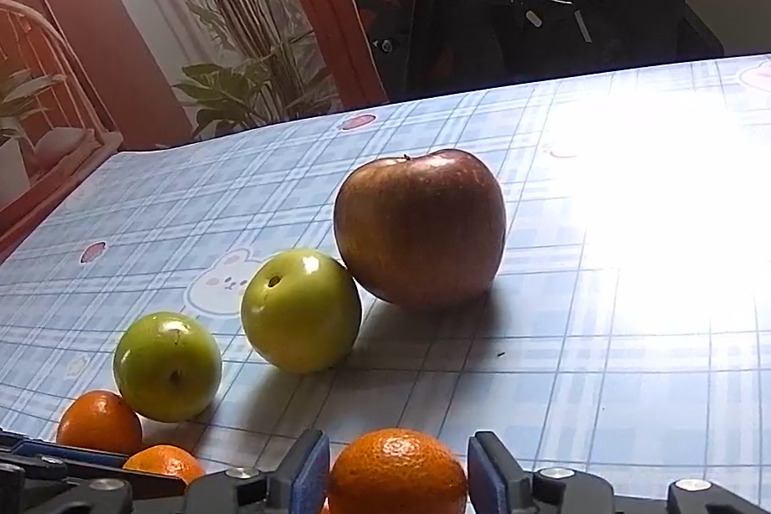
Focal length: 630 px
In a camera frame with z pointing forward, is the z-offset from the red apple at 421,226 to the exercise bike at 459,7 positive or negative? positive
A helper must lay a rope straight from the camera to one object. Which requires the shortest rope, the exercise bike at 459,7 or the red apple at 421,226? the red apple
